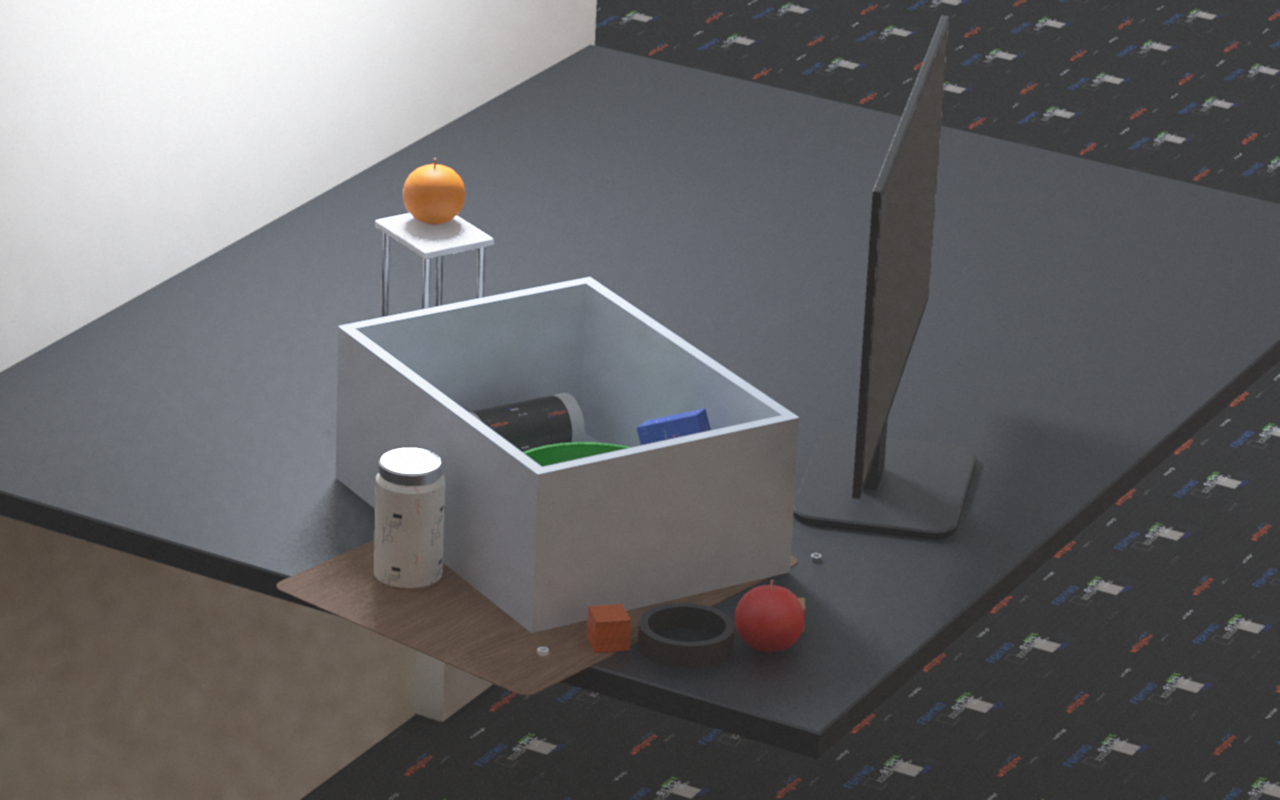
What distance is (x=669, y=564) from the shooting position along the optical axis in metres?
4.76

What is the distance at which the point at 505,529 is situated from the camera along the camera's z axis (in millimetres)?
4707

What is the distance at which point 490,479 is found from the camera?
4.71m

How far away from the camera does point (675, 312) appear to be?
5450mm

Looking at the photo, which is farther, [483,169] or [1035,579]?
[1035,579]

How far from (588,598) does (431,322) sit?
0.41m

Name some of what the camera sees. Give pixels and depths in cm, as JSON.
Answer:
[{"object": "monitor", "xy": [895, 306], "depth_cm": 488.6}, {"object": "cube", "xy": [608, 628], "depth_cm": 465.7}]

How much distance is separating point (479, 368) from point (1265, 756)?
163.7cm

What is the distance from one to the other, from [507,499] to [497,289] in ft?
2.71

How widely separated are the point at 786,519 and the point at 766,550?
37 millimetres

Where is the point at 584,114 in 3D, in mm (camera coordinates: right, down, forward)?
(-69, -355, 6016)

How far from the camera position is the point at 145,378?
17.121 feet

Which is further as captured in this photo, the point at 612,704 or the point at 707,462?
the point at 612,704

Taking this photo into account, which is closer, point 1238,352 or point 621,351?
point 621,351

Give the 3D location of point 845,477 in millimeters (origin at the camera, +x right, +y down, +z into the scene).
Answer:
(214, 81, 5040)

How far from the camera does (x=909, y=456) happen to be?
5.09 m

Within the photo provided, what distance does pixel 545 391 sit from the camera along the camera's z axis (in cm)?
509.6

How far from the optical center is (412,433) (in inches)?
190.53
